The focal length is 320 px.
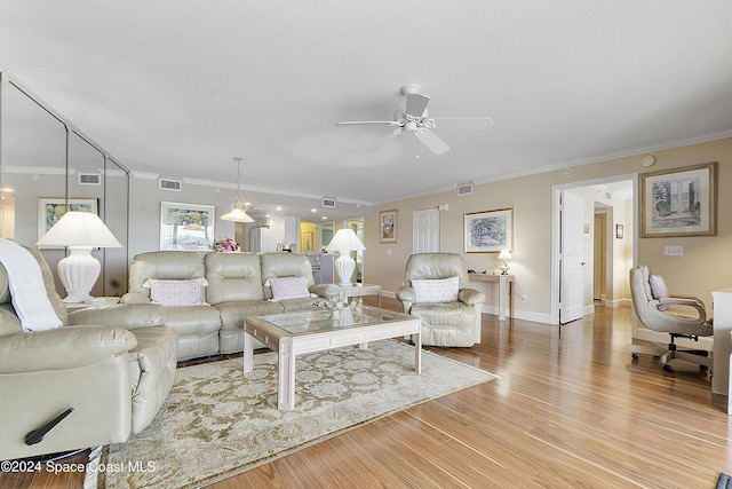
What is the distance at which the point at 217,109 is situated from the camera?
9.84 ft

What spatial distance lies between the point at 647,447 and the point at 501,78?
8.17 feet

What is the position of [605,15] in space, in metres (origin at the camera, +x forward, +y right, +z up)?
(1.78, 1.32, 1.26)

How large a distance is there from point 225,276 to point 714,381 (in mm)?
4447

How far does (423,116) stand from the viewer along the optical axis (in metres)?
2.73

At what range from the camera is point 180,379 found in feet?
8.30

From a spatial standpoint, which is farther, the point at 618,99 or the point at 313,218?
the point at 313,218

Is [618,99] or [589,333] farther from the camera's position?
[589,333]

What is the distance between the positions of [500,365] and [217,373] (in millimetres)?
2491

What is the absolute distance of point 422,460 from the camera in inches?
63.5

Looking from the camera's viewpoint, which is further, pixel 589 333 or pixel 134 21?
pixel 589 333

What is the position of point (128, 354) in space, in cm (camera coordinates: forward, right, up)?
(168, -123, -57)

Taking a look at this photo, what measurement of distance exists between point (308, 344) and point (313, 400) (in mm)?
411

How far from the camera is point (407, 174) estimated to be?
5480 mm

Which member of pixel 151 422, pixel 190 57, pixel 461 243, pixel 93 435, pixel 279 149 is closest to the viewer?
pixel 93 435

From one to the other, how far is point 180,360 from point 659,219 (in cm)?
547

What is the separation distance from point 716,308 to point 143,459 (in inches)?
153

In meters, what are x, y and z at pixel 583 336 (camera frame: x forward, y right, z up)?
(4.20, 2.83, -1.19)

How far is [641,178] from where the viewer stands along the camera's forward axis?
13.2ft

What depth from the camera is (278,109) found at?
9.82 feet

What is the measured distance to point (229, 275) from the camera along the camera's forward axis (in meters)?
3.72

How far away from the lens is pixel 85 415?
149 cm

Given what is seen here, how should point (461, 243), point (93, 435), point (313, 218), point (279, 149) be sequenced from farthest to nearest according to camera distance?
point (313, 218) > point (461, 243) > point (279, 149) > point (93, 435)
